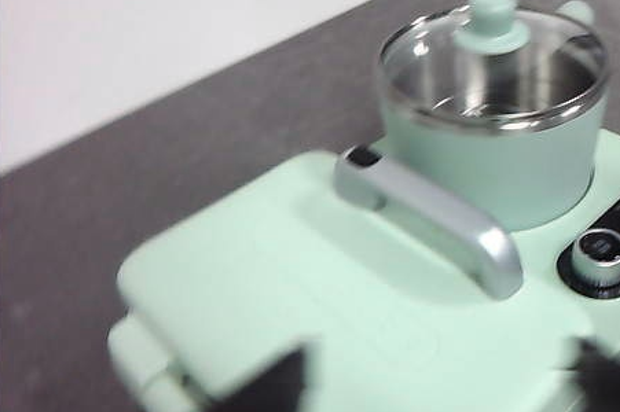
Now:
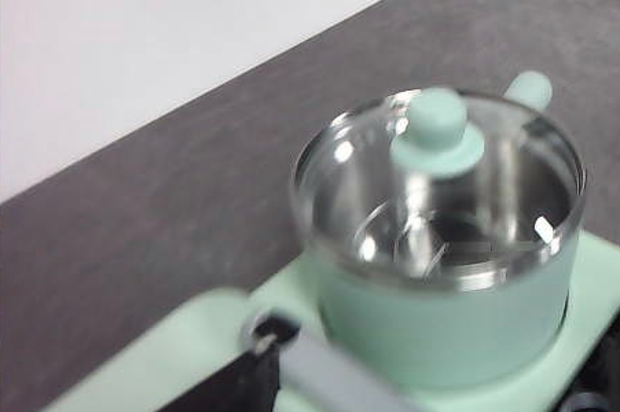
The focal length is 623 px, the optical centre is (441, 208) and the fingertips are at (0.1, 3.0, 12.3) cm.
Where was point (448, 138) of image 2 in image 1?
[500, 25]
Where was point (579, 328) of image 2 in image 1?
[599, 195]
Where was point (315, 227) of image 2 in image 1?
[396, 89]
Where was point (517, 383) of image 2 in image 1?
[546, 226]
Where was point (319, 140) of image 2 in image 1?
[401, 35]
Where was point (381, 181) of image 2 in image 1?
[447, 83]
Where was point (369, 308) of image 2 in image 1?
[434, 147]
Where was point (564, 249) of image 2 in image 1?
[586, 114]
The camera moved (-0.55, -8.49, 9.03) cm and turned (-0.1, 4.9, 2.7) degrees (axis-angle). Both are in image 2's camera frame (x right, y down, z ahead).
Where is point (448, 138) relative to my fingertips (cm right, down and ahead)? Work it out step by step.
Same point in image 1: (500, 25)
Lens distortion: small
Corrected for the turn = (500, 25) rotated by (0.1, -4.9, -2.7) degrees = (438, 23)
Disparity in y = 23 − 138 = -115 px
Pixels from centre = 23 − 208 = -185 px
Depth = (focal length × move down − pixels from centre × move ahead) / disparity = (623 × (-8.49) − (-185) × 9.03) / (-115) = (-5289.27 − (-1670.55)) / (-115) = -3618.72 / (-115) = 31.5 cm
Right of the camera = (x − centre x) × depth / focal length = (448 − 441) × 31.5 / 623 = 0.4 cm
Down from the camera = (y − centre y) × depth / focal length = (138 − 208) × 31.5 / 623 = -3.5 cm
Offset = (right, down, depth) − fingertips = (0.4, -3.5, 31.5) − (0.1, 3.0, 12.3) = (0.3, -6.5, 19.2) cm
Is that point where the fingertips would close? no
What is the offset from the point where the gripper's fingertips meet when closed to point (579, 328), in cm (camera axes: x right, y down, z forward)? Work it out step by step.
Same point in image 1: (599, 195)
Lens distortion: small
Corrected for the turn = (599, 195) rotated by (0.1, -4.9, -2.7) degrees = (543, 188)
Disparity in y = 188 − 328 = -140 px
Pixels from centre = 188 − 208 = -20 px
Depth = (focal length × move down − pixels from centre × move ahead) / disparity = (623 × (-8.49) − (-20) × 9.03) / (-140) = (-5289.27 − (-180.6)) / (-140) = -5108.67 / (-140) = 36.5 cm
Right of the camera = (x − centre x) × depth / focal length = (579 − 441) × 36.5 / 623 = 8.1 cm
Down from the camera = (y − centre y) × depth / focal length = (328 − 208) × 36.5 / 623 = 7.0 cm
Offset = (right, down, depth) − fingertips = (8.1, 7.0, 36.5) − (0.1, 3.0, 12.3) = (8.0, 4.0, 24.2) cm
Is that point where the fingertips would close? no
